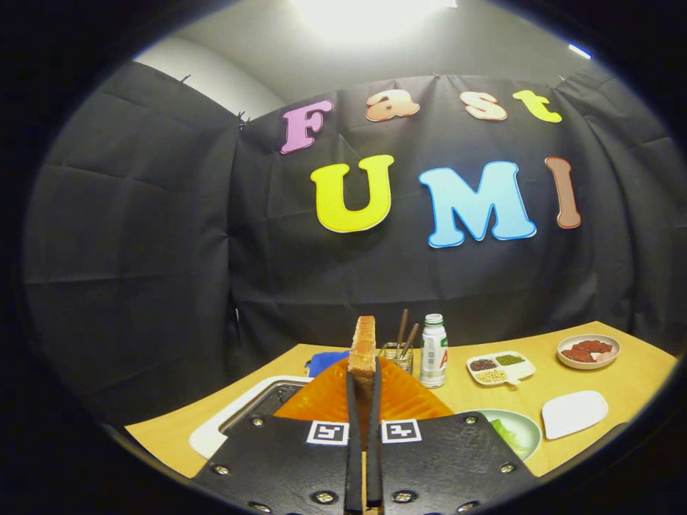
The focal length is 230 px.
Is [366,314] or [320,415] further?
[366,314]

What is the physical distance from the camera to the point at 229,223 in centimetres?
100.9

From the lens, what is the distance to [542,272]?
55.4cm

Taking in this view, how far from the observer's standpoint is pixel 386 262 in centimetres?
74.4

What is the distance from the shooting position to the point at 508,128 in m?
0.580

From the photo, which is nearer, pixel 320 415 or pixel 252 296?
pixel 320 415

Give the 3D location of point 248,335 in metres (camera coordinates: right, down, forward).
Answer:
(-0.442, 0.401, 0.954)

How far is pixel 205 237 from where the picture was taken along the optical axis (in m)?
0.890

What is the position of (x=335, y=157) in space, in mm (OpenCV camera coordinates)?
(-41, -448, 842)

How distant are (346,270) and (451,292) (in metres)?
0.355

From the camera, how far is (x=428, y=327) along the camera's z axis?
444 mm

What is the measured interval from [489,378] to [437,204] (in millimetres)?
594

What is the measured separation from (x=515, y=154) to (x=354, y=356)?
88.1 centimetres

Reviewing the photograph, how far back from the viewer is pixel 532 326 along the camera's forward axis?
0.565m

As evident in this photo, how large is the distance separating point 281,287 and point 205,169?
725 mm

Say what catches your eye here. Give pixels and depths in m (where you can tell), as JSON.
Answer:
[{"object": "white toaster", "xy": [237, 414], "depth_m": 0.179}, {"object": "pale green plate", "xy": [529, 428]}, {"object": "wooden table", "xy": [625, 380]}, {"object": "white bottle", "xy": [434, 352], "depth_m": 0.426}]

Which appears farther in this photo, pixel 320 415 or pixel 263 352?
pixel 263 352

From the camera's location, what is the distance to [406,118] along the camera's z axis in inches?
29.24
